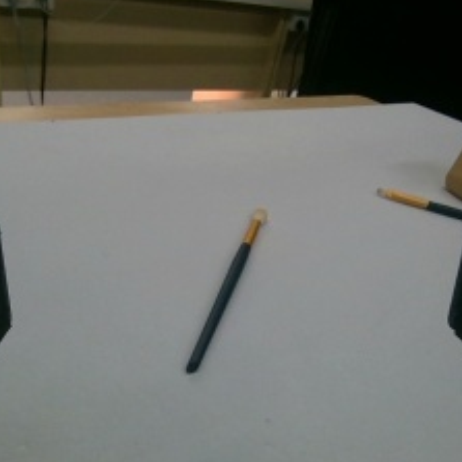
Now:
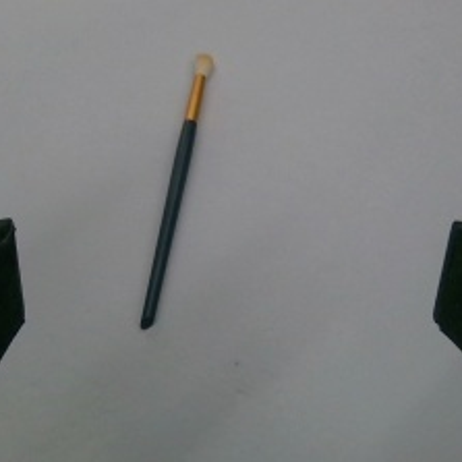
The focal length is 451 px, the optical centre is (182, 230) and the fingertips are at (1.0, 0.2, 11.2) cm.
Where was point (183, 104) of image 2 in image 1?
[241, 234]
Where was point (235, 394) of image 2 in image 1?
[263, 445]
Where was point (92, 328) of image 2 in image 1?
[141, 361]
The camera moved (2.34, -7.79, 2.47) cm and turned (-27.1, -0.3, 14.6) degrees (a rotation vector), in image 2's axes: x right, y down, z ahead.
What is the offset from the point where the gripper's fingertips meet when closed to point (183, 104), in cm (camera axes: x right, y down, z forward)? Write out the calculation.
In image 1: (241, 234)
Lens distortion: small
Without the rotation = (241, 234) rotated by (27.1, 0.3, -14.6) degrees = (220, -12)
Disparity in y = -12 - 104 = -116 px
Pixels from centre = -12 - 230 = -242 px
Depth = (focal length · move down - pixels from centre · move ahead) / disparity = (451 · (-7.79) - (-242) · 2.47) / (-116) = (-3513.29 - (-597.74)) / (-116) = -2915.55 / (-116) = 25.1 cm
Right of the camera = (x - centre x) · depth / focal length = (183 - 182) · 25.1 / 451 = 0.1 cm
Down from the camera = (y - centre y) · depth / focal length = (104 - 230) · 25.1 / 451 = -7.0 cm
Offset = (right, down, depth) - fingertips = (0.1, -7.0, 25.1) - (1.0, 0.2, 11.2) = (-0.9, -7.2, 13.9) cm
Would the fingertips close on that exact spot? no
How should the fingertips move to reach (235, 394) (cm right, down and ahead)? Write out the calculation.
In image 1: (263, 445)
Lens distortion: small
Without the rotation = (263, 445) rotated by (27.1, 0.3, -14.6) degrees = (279, 195)
Disparity in y = 195 - 394 = -199 px
Pixels from centre = 195 - 230 = -35 px
Depth = (focal length · move down - pixels from centre · move ahead) / disparity = (451 · (-7.79) - (-35) · 2.47) / (-199) = (-3513.29 - (-86.45)) / (-199) = -3426.84 / (-199) = 17.2 cm
Right of the camera = (x - centre x) · depth / focal length = (235 - 182) · 17.2 / 451 = 2.0 cm
Down from the camera = (y - centre y) · depth / focal length = (394 - 230) · 17.2 / 451 = 6.3 cm
Offset = (right, down, depth) - fingertips = (2.0, 6.3, 17.2) - (1.0, 0.2, 11.2) = (1.0, 6.1, 6.0) cm
Would the fingertips close on that exact spot? no
